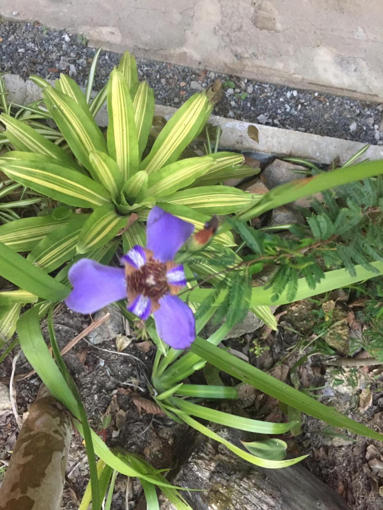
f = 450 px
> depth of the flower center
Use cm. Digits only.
31.9
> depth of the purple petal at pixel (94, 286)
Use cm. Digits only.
31.6
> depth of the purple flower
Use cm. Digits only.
31.9
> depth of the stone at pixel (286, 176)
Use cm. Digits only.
81.2
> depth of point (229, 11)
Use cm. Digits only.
87.2
